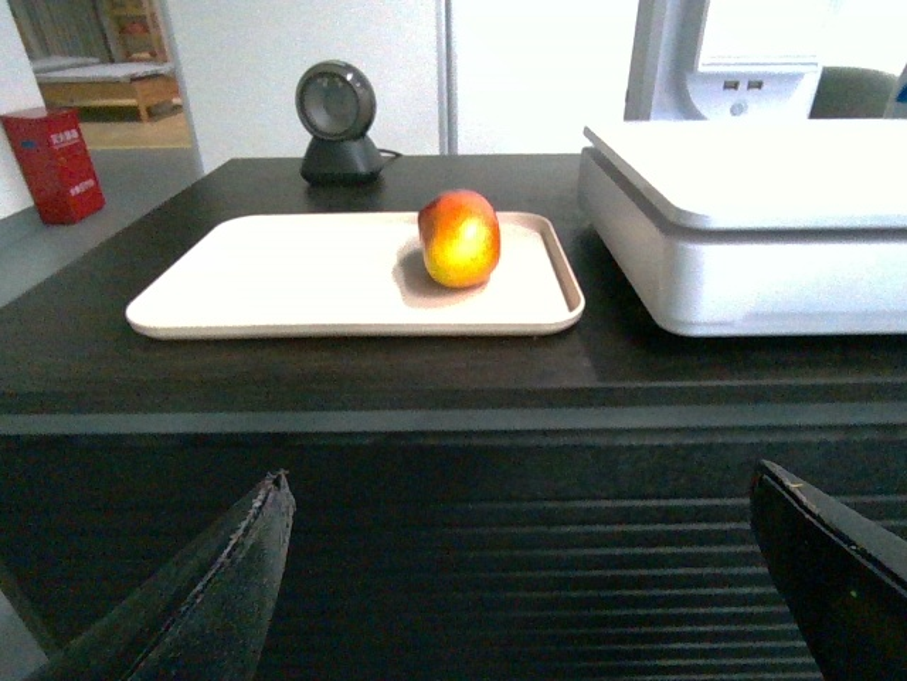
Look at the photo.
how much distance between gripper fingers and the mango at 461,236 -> 31.0 cm, roughly.
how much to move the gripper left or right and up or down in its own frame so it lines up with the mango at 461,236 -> It's 1.0 cm to the left and 6.1 cm down in the gripper's frame.
